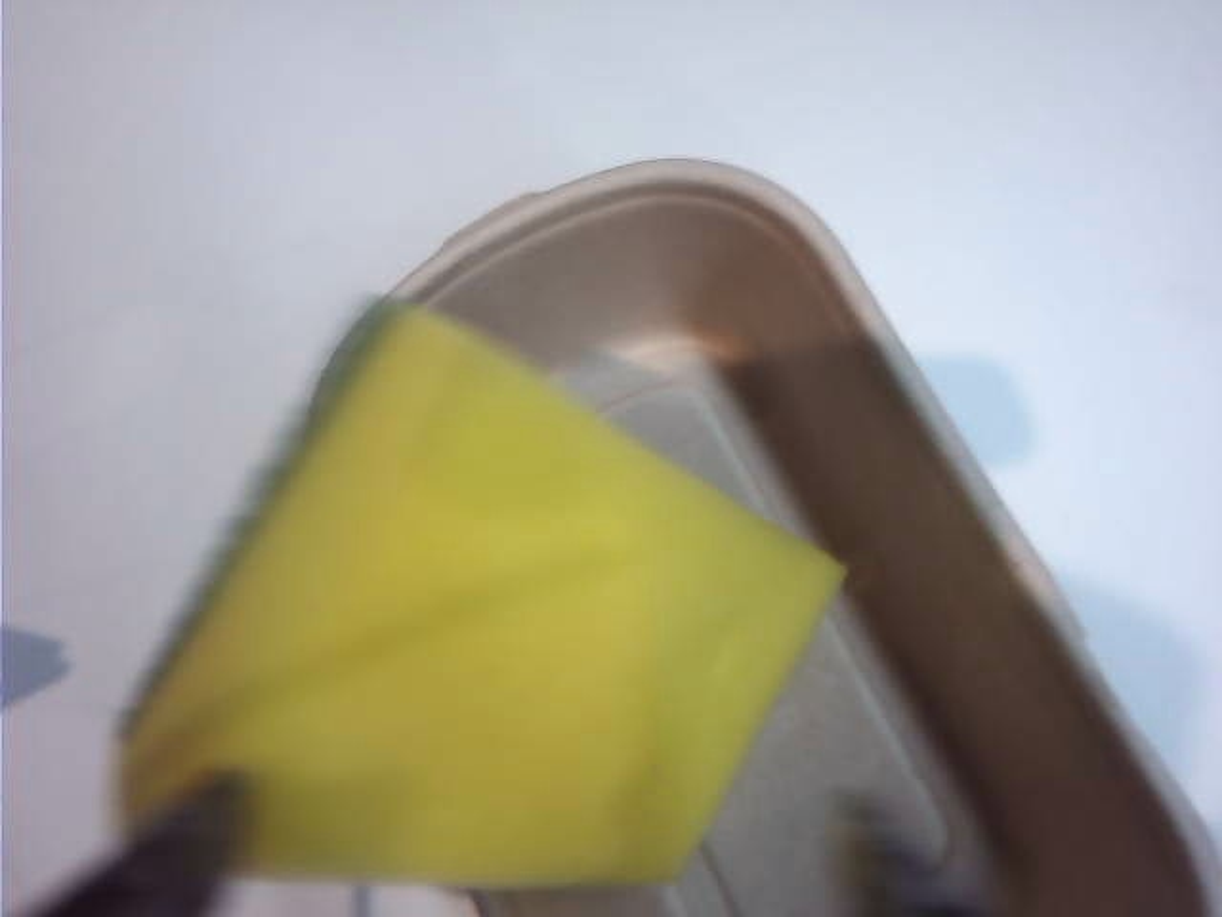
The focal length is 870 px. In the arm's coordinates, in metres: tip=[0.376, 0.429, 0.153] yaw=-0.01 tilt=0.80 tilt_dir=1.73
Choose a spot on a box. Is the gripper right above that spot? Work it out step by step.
Box: pixel (917, 554)
Going straight down, the gripper lands at: (671, 728)
Gap right in the picture ≈ 0.052 m
Gap up in the picture ≈ 0.037 m
Picture right, in the arm's axes = (cos(yaw), sin(yaw)) = (cos(-0.01), sin(-0.01)) = (1.000, -0.010)
Picture up, in the arm's axes = (-sin(yaw), cos(yaw)) = (0.010, 1.000)
Move = gap right × picture right + gap up × picture up = 0.052 × (1.000, -0.010) + 0.037 × (0.010, 1.000) = (0.052, 0.036) m
Target = tip + move = (0.376, 0.429) + (0.052, 0.036) = (0.428, 0.465) m
Length of the move = √(0.052² + 0.036²) = 0.063 m
Lined up (within 0.02 m)? 0.063 ≥ 0.02, so no
